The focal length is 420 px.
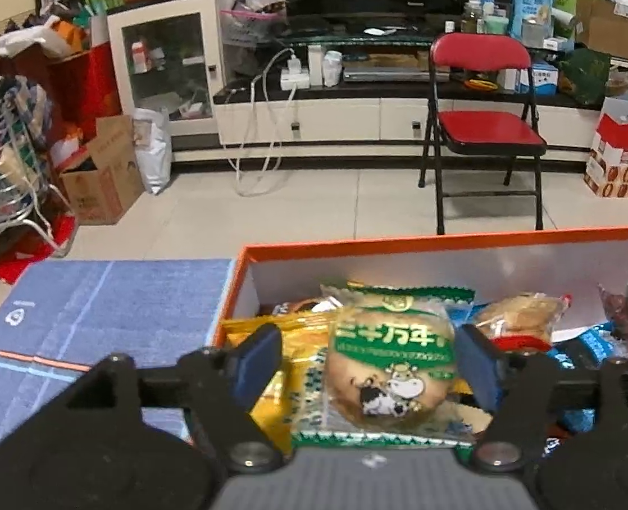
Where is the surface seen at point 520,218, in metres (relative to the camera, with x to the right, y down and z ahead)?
(0.607, -0.103, 1.126)

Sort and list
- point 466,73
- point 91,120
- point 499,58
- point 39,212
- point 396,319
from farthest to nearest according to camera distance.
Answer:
point 91,120
point 466,73
point 39,212
point 499,58
point 396,319

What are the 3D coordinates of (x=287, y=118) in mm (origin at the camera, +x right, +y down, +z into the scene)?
(-95, -451, 1342)

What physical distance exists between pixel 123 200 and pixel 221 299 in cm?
114.4

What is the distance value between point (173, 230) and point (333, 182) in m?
0.542

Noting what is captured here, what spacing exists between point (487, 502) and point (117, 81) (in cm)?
179.3

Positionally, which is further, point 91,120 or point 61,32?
point 91,120

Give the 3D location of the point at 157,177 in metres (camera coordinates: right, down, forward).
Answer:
(-0.566, -0.265, 1.409)

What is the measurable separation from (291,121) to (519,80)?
2.552 feet

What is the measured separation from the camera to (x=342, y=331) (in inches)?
5.66

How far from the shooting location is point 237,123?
138.4 centimetres

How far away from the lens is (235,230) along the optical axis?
1213 millimetres

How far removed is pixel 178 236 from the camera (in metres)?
1.218

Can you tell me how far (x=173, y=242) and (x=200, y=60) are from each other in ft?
2.336

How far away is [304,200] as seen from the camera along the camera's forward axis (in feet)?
4.285

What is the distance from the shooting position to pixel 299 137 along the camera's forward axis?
4.521 feet

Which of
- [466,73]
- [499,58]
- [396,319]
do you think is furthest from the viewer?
[466,73]

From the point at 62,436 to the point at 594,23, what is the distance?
5.494 feet

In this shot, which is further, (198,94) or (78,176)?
(198,94)

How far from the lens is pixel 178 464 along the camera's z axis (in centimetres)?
5.8

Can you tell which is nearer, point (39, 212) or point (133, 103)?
point (39, 212)

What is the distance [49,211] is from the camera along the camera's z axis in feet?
3.996

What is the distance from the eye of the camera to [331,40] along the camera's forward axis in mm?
1275
